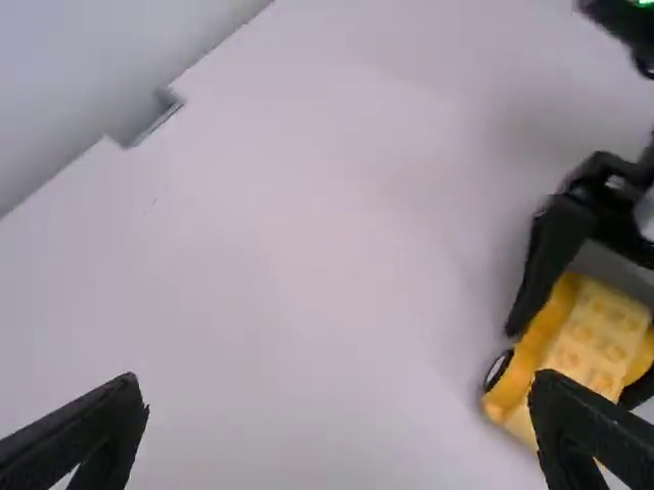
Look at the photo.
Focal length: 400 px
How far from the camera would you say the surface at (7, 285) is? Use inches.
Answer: The surface at (7, 285) sits about 10.8 inches away.
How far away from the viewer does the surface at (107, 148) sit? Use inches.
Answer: That's 12.8 inches.
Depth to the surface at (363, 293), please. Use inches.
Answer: Close to 10.0 inches.
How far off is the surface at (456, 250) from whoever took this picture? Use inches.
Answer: Somewhere near 10.4 inches.
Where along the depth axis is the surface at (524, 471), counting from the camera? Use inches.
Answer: It's 8.0 inches away.
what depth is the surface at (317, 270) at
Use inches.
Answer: Its depth is about 10.4 inches.
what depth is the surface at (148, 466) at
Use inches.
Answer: 8.5 inches from the camera.
